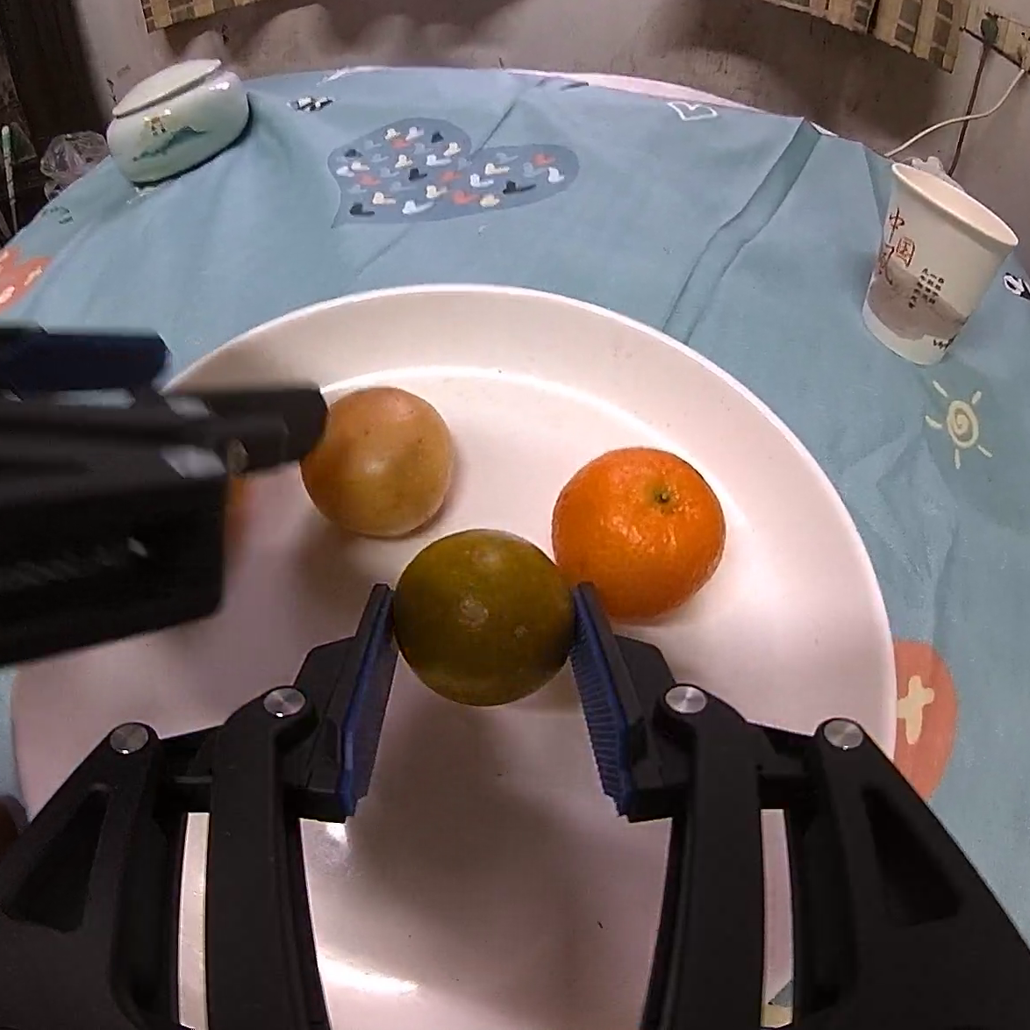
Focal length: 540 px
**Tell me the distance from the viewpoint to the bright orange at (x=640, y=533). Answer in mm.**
124 millimeters.

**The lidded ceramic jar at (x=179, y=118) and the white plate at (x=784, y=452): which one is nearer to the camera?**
The white plate.

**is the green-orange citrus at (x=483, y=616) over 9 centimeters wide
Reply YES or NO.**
NO.

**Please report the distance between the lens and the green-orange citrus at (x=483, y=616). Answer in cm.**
10.0 centimeters.

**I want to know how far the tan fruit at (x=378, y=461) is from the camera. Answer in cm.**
14.6 centimeters.

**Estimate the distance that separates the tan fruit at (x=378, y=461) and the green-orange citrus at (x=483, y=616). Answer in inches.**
2.4 inches.

